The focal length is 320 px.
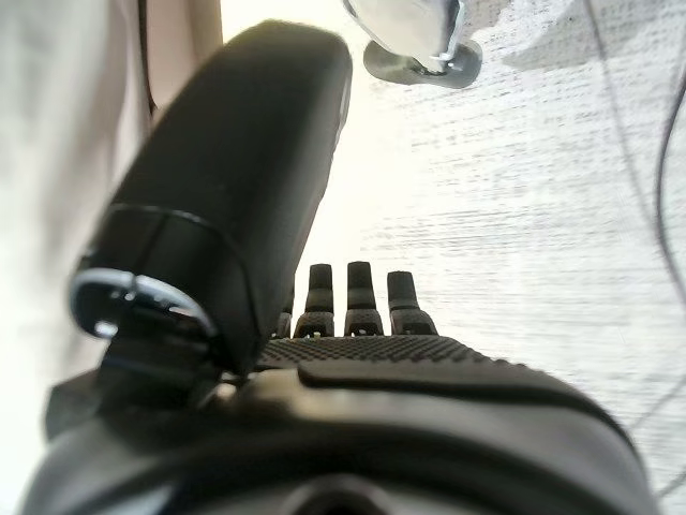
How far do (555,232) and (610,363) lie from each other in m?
0.27

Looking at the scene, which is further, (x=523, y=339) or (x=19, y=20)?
(x=523, y=339)

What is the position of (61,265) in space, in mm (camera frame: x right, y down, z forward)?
(-408, 15, 517)

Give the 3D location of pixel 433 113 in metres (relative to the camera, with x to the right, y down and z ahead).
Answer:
(0.222, -0.271, 0.613)

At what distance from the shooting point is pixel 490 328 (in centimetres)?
66.2

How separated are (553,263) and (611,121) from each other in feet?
0.79

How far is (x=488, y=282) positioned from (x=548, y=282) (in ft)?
0.32

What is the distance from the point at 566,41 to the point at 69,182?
2.668 feet

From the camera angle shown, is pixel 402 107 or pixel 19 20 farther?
pixel 402 107

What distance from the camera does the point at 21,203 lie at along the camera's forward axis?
18.97 inches

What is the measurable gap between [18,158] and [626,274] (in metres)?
0.98

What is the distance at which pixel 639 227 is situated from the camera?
0.52 metres

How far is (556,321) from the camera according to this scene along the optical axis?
0.60m

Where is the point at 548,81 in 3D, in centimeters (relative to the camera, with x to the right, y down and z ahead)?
(38.1, -28.8, 52.7)

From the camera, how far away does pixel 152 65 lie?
559 millimetres

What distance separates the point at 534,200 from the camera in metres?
0.57

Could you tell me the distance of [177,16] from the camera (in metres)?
0.55

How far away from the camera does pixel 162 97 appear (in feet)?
1.89

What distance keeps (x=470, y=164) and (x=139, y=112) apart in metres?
0.60

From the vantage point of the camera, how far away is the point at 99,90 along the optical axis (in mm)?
503
